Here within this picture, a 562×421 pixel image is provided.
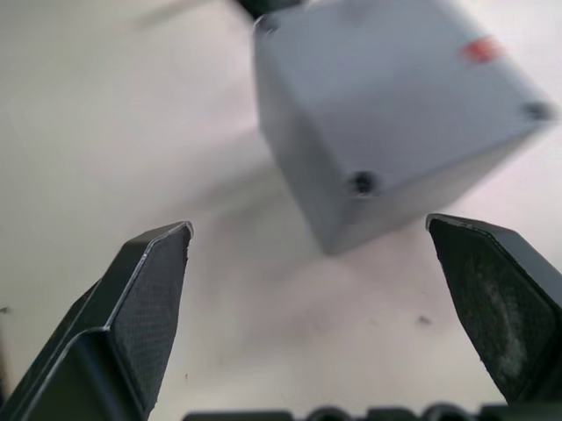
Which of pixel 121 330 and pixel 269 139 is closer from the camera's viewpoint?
pixel 121 330

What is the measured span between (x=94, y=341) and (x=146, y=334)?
0.042 ft

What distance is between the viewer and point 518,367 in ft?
0.219

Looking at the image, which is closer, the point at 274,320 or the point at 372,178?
the point at 372,178

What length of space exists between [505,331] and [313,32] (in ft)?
0.343

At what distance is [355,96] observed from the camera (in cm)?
10.8

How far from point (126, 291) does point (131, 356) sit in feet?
0.040

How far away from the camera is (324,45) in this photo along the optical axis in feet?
0.381

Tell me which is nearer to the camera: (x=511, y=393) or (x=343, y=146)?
(x=511, y=393)

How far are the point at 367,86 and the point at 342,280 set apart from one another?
74 mm

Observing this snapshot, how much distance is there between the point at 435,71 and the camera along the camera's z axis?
112mm

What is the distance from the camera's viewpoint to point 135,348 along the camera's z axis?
65mm

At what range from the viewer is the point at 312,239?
0.483 feet

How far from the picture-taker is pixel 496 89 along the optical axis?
0.109m

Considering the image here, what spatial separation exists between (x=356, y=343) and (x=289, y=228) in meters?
0.053

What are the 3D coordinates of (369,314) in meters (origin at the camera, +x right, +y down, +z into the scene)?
(0.034, 0.041, 0.131)

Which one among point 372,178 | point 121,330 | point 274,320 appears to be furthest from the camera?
point 274,320

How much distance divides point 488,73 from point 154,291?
121 millimetres

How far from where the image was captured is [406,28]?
120 mm

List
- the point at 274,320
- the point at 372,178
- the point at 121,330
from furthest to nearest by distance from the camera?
the point at 274,320 → the point at 372,178 → the point at 121,330

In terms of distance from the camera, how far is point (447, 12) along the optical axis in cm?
12.3

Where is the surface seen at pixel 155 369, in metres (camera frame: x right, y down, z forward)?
(-0.027, 0.035, 0.074)

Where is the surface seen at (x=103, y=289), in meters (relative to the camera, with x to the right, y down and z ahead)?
(-0.033, 0.015, 0.064)
